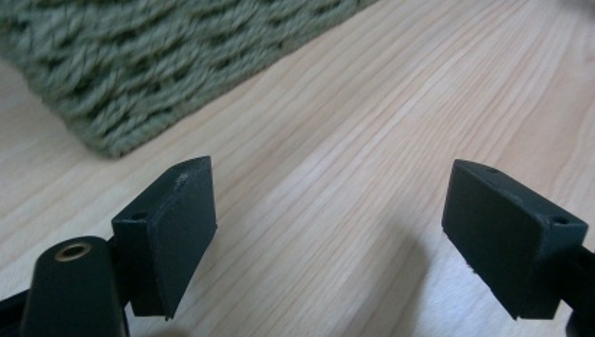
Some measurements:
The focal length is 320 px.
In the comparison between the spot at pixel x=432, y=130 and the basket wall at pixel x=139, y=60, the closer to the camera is the basket wall at pixel x=139, y=60.
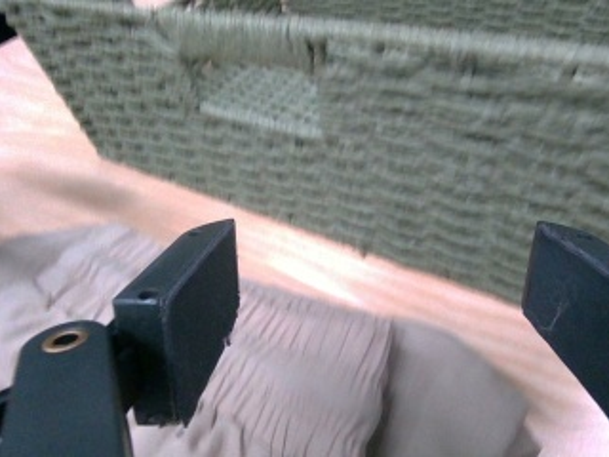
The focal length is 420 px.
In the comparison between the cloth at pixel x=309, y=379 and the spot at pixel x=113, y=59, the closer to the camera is the cloth at pixel x=309, y=379.
